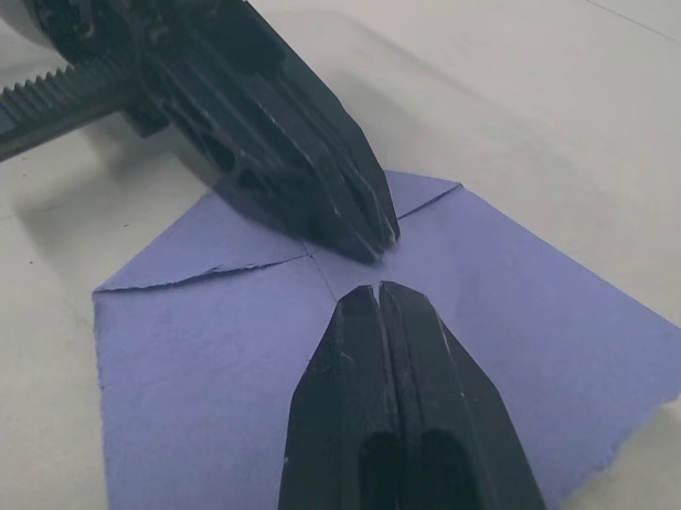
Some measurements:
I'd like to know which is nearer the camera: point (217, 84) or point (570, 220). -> point (217, 84)
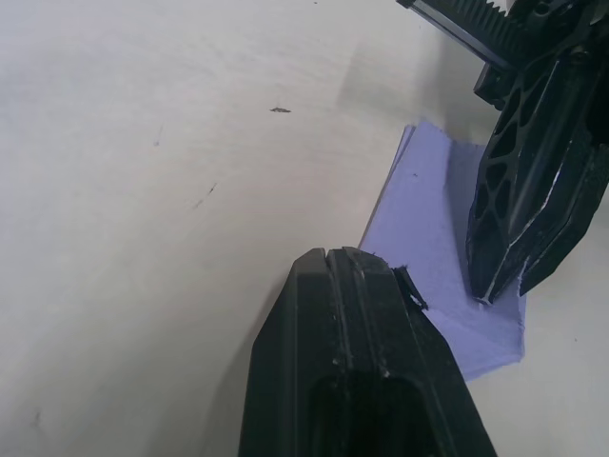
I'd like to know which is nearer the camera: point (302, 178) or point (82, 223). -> point (82, 223)
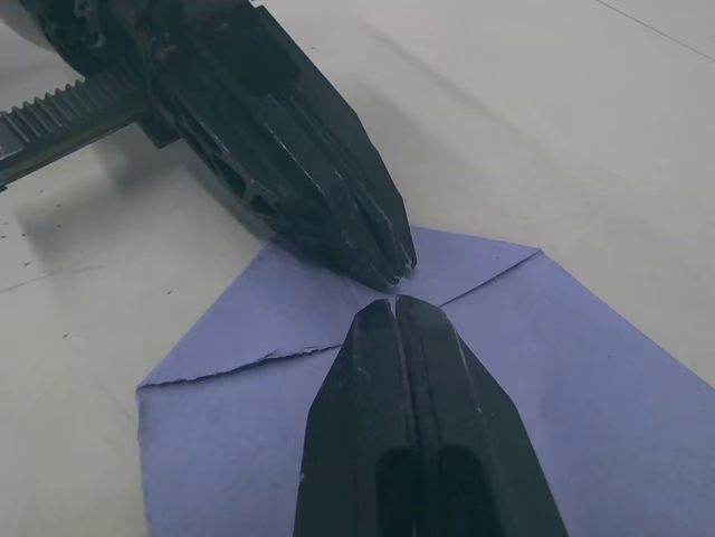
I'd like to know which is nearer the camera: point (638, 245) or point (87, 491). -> point (87, 491)
